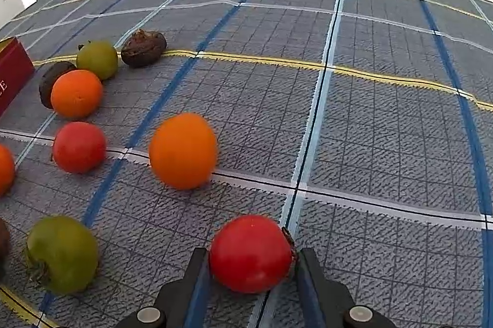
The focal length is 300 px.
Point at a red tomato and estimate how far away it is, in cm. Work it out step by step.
Pixel: (250, 257)
Edge pixels: (209, 254), (291, 254)
Span in the image = 291 - 209 = 82 px
Real span: about 3.1 cm
Depth = focal length * real span / span in the image = 300 * 3.1 / 82 = 11.3 cm
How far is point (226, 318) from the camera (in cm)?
11.6
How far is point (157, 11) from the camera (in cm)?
30.5
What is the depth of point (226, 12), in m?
0.277
